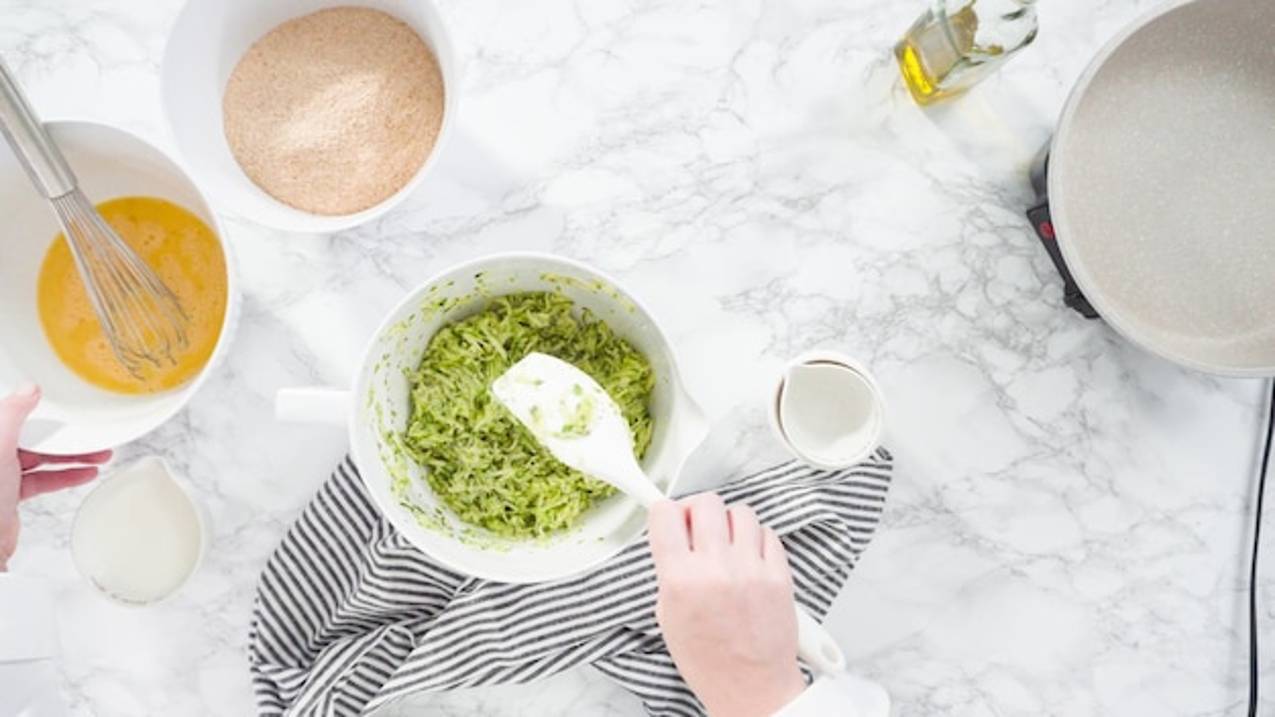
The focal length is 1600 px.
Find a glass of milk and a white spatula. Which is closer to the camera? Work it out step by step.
Glass of milk: pixel (139, 532), depth ≈ 111.8 cm
White spatula: pixel (610, 455), depth ≈ 99.7 cm
Comparison: 99.7 < 111.8
Closer to the camera: white spatula
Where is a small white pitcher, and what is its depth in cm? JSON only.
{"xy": [827, 410], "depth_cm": 111.0}
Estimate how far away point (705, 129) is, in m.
1.14
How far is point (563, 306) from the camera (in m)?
1.06
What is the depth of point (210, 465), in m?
1.15
